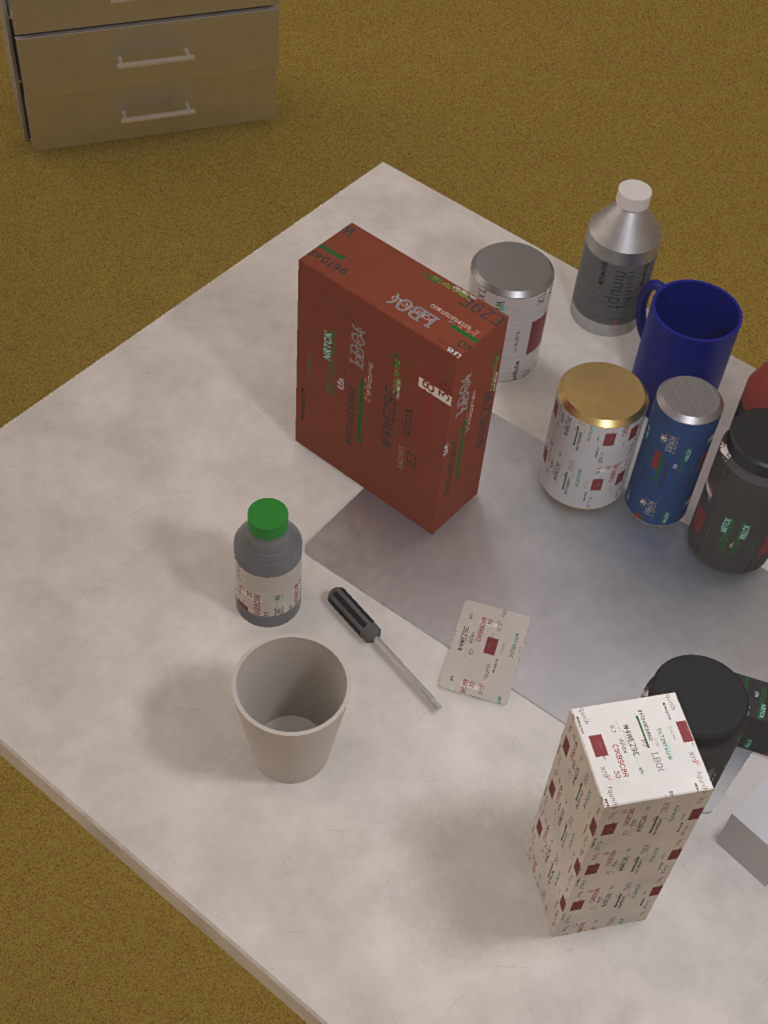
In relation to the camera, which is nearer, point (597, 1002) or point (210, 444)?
point (597, 1002)

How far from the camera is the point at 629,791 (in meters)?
0.786

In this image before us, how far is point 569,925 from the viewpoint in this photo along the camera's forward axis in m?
0.915

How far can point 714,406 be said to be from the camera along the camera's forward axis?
106.3 centimetres

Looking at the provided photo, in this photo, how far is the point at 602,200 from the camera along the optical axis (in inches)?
115.29

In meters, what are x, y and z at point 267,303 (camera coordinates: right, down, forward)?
(-0.111, -0.199, 1.307)

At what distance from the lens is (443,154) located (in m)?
2.996

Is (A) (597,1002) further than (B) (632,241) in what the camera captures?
No

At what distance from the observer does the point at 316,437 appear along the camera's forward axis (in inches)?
45.94

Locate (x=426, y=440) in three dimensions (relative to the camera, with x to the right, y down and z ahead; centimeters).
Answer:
(3.3, -5.6, 106.2)

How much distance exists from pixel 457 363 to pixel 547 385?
0.964ft

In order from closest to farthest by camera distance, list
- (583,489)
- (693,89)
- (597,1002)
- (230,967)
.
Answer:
(597,1002)
(583,489)
(230,967)
(693,89)

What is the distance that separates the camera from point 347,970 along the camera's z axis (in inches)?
35.56

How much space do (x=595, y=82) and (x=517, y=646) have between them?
2443mm

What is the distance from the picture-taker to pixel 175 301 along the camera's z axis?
2647 mm

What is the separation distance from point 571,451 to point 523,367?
15.9 cm

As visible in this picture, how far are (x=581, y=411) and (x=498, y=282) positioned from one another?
0.534ft
